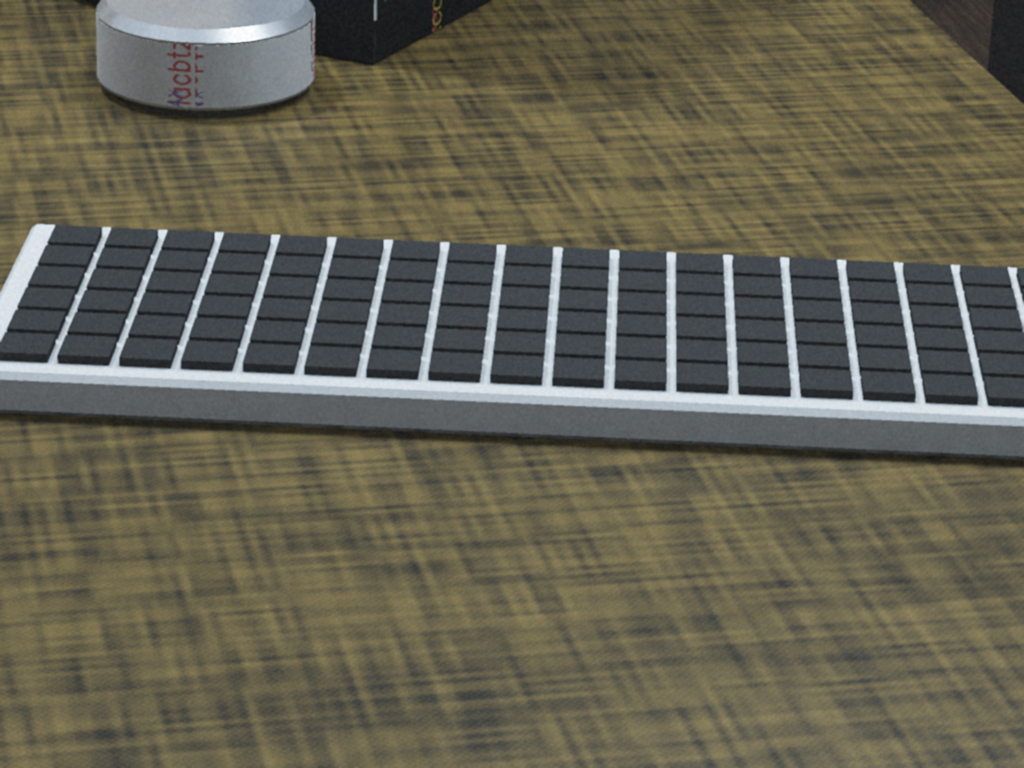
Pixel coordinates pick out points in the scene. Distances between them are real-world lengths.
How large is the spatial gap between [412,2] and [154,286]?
0.325 meters

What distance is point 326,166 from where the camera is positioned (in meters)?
1.260

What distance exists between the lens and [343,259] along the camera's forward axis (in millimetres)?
1127

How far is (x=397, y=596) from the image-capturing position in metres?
0.940

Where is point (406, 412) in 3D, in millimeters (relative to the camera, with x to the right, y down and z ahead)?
(-32, 9, 1038)

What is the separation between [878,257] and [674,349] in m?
0.146

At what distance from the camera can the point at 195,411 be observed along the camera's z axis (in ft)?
3.415

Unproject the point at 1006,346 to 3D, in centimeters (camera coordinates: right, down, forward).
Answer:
(15.6, -1.2, 107.6)

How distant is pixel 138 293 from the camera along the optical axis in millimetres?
1102

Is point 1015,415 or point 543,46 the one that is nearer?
point 1015,415

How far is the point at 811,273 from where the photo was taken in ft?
3.704

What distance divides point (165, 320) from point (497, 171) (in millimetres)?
222

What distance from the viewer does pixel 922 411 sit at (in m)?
1.034

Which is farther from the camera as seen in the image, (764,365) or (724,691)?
(764,365)

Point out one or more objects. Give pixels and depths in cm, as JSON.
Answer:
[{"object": "keyboard", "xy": [515, 341], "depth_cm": 106.7}]

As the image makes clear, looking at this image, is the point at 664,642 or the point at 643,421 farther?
the point at 643,421

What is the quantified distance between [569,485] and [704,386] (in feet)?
0.195

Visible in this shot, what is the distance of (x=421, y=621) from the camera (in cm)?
92.7
